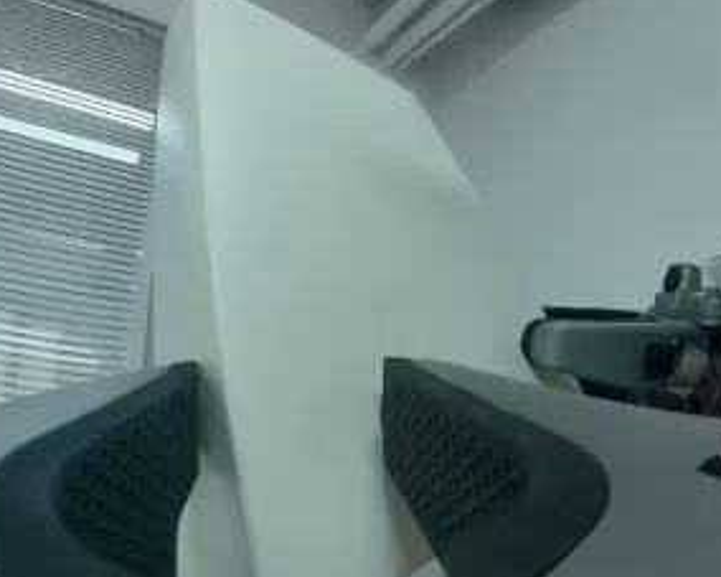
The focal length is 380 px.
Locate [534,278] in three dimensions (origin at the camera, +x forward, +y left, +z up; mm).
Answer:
(1476, -671, 21)

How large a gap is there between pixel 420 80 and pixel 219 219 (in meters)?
2.327

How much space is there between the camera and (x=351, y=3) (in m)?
1.867

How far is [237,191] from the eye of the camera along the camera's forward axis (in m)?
0.117

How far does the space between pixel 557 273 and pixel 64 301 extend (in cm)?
156.9

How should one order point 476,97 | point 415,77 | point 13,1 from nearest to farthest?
point 13,1 < point 476,97 < point 415,77

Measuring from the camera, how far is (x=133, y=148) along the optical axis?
3.035 ft

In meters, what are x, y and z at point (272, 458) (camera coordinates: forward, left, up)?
(0.102, 0.022, -0.047)

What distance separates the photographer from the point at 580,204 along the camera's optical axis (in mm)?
1365

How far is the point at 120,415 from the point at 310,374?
0.056 metres

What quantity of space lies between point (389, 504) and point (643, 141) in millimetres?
1590

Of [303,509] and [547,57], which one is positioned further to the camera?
[547,57]

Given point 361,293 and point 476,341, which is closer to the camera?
point 361,293

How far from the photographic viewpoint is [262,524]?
0.091m

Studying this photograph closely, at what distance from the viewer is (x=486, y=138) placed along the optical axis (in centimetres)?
171.4

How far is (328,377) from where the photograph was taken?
0.393 ft

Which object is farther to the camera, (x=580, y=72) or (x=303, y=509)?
(x=580, y=72)

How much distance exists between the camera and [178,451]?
9.6 cm

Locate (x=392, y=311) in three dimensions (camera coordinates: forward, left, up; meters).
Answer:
(0.144, -0.012, -0.008)

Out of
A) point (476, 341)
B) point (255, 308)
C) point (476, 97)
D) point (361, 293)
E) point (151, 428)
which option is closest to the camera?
point (151, 428)

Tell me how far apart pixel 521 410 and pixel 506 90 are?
6.415 feet

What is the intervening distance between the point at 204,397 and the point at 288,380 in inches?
0.96

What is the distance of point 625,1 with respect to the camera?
3.977ft
